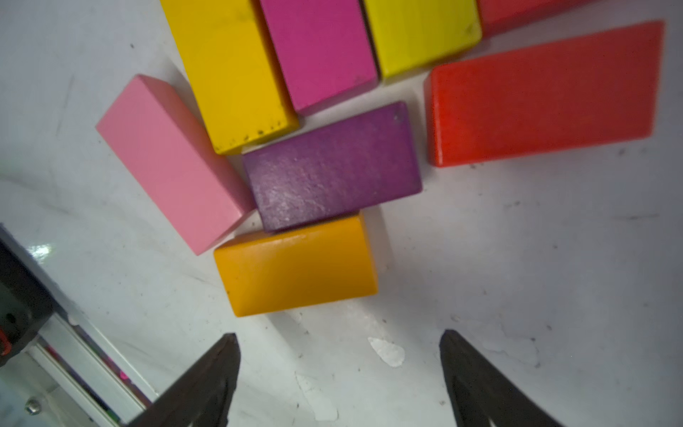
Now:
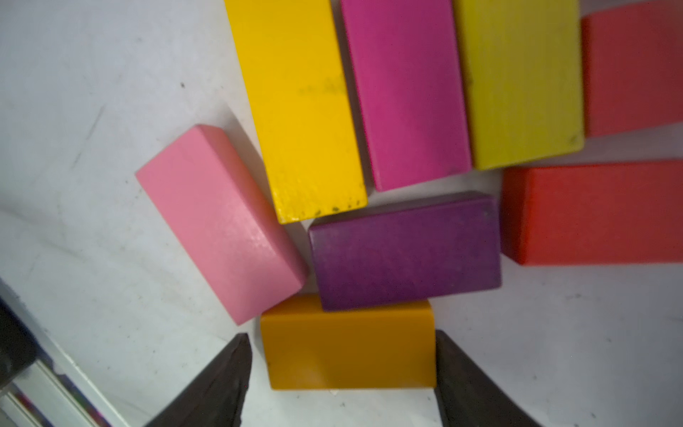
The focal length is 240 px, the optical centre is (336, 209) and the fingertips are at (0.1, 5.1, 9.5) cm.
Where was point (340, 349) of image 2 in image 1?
[287, 269]
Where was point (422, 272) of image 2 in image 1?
[347, 184]
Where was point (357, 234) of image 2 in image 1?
[284, 155]
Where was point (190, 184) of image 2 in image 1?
[139, 129]
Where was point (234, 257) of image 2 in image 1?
[185, 193]
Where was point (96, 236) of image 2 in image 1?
[83, 194]
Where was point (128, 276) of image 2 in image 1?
[112, 228]
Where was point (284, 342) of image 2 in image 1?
[238, 268]
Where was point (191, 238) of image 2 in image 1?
[147, 178]
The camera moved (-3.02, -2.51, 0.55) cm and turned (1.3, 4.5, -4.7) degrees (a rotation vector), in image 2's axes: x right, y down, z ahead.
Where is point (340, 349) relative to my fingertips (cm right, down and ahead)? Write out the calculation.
In image 1: (287, 269)
Lens distortion: small
Corrected for the turn = (287, 269) rotated by (-1.3, -4.5, 4.7) degrees = (262, 271)
Parallax in x = 262 − 340 = -78 px
Pixels from centre = 262 − 336 = -74 px
Depth = (focal length × move right − pixels from centre × move ahead) ÷ parallax = (240 × (-3.02) − (-74) × 0.55) ÷ (-78) = (-724.8 − (-40.7)) ÷ (-78) = -684.1 ÷ (-78) = 8.8 cm
Right of the camera ≈ 0.1 cm
Down from the camera ≈ 4.8 cm
Offset = (right, down, depth) − fingertips = (0.1, 4.8, 8.8) − (0.1, 5.1, 9.5) = (0.0, -0.3, -0.7) cm
Between the fingers? yes
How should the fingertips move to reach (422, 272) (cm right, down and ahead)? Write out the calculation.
In image 1: (347, 184)
Lens distortion: small
Corrected for the turn = (347, 184) rotated by (-1.3, -4.5, 4.7) degrees = (330, 190)
Parallax in x = 330 − 422 = -92 px
Pixels from centre = 330 − 336 = -6 px
Depth = (focal length × move right − pixels from centre × move ahead) ÷ parallax = (240 × (-3.02) − (-6) × 0.55) ÷ (-92) = (-724.8 − (-3.3)) ÷ (-92) = -721.5 ÷ (-92) = 7.8 cm
Right of the camera ≈ 2.8 cm
Down from the camera ≈ 1.9 cm
Offset = (right, down, depth) − fingertips = (2.8, 1.9, 7.8) − (0.1, 5.1, 9.5) = (2.7, -3.2, -1.7) cm
Between the fingers? no
